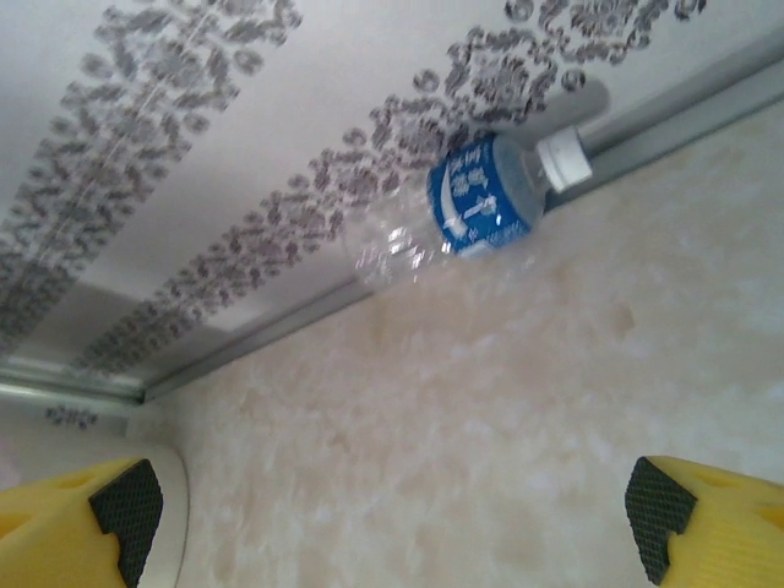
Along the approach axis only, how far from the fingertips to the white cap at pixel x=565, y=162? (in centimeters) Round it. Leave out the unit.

20

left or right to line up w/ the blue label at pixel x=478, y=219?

right

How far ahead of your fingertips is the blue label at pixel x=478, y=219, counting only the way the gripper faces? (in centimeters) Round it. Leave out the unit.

20

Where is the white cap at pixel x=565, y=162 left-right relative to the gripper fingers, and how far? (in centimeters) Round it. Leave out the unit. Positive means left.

-10

